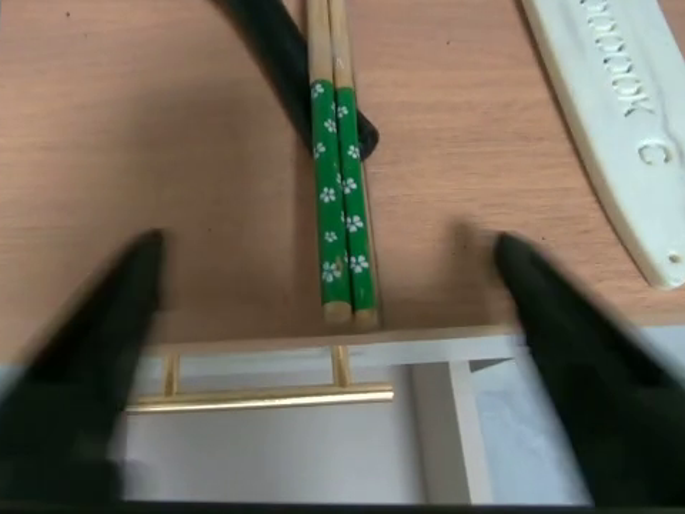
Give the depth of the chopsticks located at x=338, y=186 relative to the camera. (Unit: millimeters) 154
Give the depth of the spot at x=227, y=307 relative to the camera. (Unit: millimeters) 156
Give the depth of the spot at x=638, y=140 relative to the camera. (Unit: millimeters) 188
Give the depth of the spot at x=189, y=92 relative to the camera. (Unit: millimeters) 183
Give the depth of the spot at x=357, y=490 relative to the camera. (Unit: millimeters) 508
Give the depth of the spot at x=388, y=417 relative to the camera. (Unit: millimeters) 536
